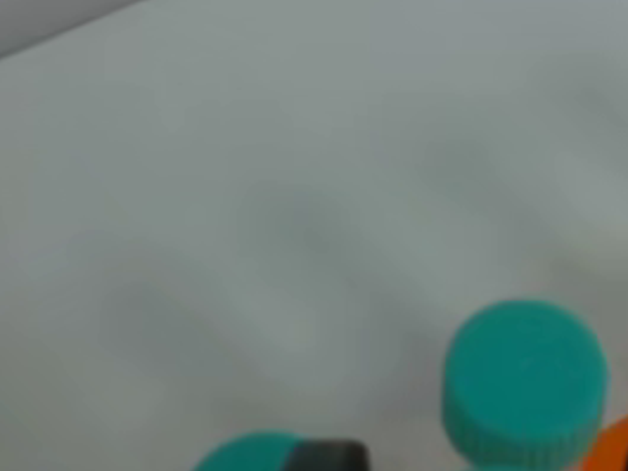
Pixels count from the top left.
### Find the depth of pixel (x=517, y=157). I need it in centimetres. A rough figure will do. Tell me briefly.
The depth is 34 centimeters.

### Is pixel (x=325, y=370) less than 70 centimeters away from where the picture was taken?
Yep.

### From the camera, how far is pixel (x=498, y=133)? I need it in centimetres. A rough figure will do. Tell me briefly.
Roughly 35 centimeters.

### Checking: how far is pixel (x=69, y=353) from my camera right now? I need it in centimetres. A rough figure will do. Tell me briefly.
The camera is 32 centimeters from pixel (x=69, y=353).

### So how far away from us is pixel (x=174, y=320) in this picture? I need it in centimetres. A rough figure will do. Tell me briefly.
About 32 centimeters.

